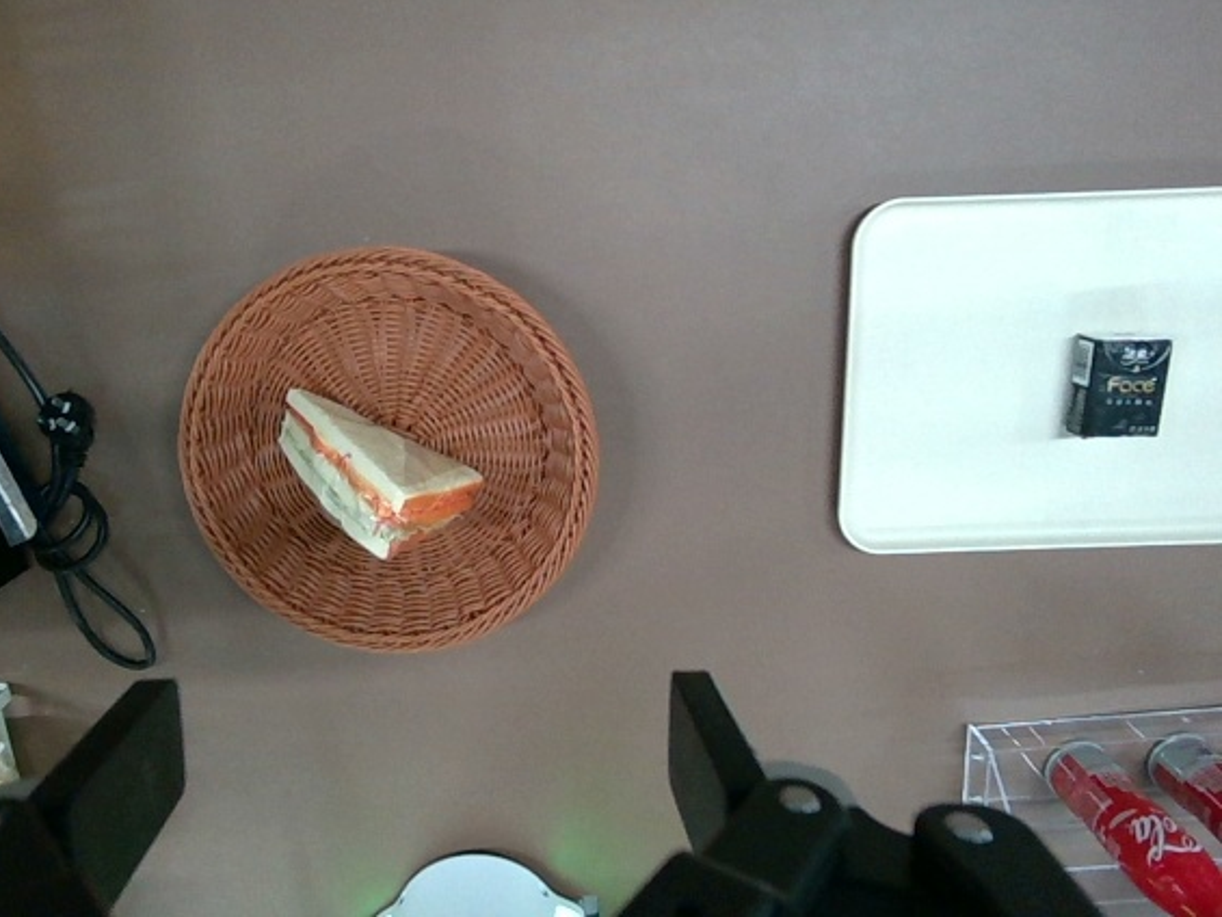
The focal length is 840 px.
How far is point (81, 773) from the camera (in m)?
0.110
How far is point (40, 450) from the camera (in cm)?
64.0
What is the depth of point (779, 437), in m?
0.629
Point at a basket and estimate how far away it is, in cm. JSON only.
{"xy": [412, 338], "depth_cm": 60.0}
